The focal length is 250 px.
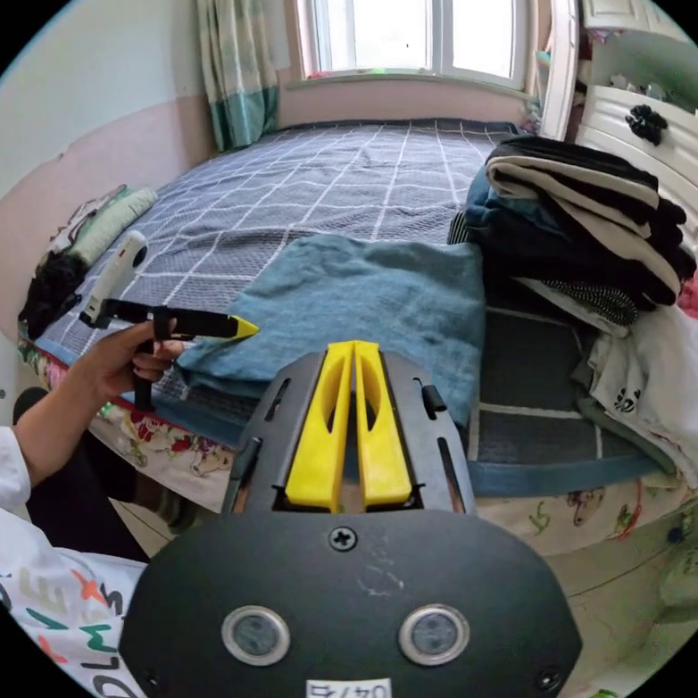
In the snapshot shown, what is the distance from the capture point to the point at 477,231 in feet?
0.770

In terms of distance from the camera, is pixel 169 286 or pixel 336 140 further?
pixel 336 140

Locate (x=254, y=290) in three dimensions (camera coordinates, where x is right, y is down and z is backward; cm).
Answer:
(-12.9, -7.9, -32.3)

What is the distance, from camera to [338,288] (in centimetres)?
29.8

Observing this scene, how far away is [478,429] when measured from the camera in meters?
0.230

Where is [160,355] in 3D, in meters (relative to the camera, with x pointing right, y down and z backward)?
(-0.210, 0.008, -0.233)

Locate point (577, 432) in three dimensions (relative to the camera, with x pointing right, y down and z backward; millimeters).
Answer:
(261, 97, -202)

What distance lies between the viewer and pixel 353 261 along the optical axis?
324mm

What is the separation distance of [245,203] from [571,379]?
81.2cm

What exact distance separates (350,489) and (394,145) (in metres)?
1.256

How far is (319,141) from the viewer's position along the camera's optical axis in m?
1.030

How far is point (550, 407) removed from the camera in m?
0.226

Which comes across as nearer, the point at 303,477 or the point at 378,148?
the point at 303,477

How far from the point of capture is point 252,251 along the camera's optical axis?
447 mm

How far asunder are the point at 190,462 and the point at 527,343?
0.443m

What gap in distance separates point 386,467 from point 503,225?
0.868ft

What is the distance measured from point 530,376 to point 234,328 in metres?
0.346

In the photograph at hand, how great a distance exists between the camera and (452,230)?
1.042 feet

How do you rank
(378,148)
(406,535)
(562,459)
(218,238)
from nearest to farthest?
(406,535) → (562,459) → (218,238) → (378,148)

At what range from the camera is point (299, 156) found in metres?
0.858

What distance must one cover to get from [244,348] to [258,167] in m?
0.977

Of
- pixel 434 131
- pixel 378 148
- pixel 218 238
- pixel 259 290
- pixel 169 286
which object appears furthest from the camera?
pixel 434 131

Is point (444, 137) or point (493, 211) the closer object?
point (493, 211)
